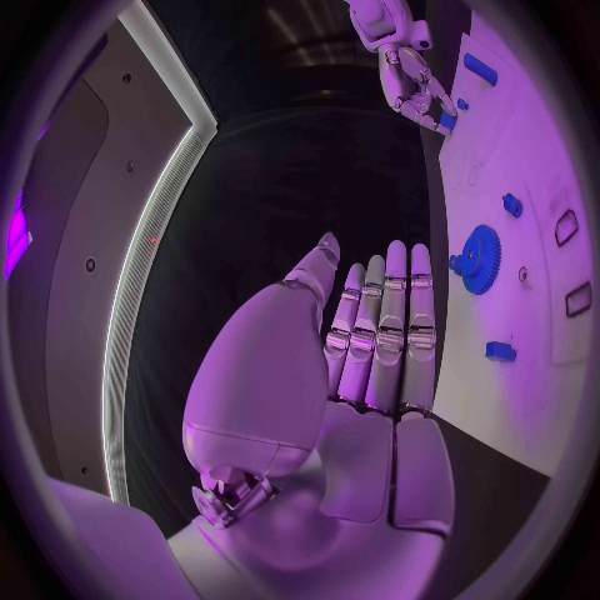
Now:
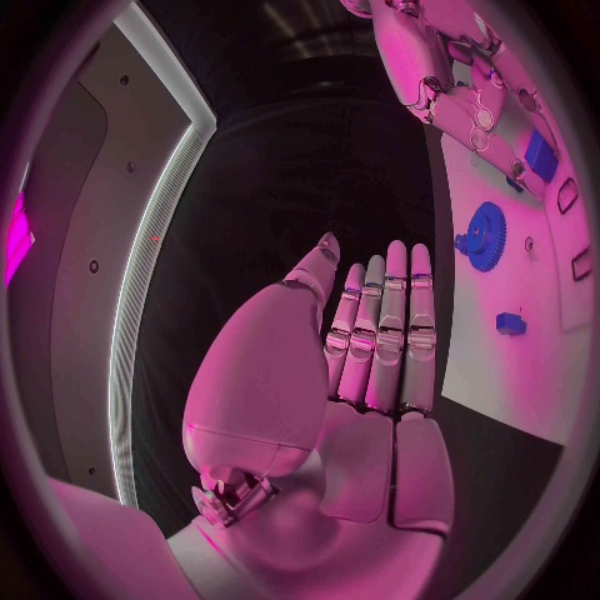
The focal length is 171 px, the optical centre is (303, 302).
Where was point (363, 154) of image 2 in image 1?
[361, 163]
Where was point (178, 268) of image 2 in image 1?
[174, 269]
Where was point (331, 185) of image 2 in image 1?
[329, 194]
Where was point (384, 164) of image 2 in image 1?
[381, 174]
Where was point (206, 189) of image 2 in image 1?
[205, 192]
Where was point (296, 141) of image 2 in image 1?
[295, 148]
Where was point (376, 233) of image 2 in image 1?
[373, 240]
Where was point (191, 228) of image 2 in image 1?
[189, 230]
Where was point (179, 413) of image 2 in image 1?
[172, 415]
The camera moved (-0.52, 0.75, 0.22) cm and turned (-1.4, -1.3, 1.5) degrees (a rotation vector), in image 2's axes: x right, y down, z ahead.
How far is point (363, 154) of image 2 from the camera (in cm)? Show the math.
In image 1: (361, 163)
Lens distortion: too large to triangulate
Depth by eye ≈ 58.5 cm
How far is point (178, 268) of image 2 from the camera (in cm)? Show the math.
In image 1: (174, 269)
Lens distortion: too large to triangulate
Depth by eye ≈ 81.1 cm
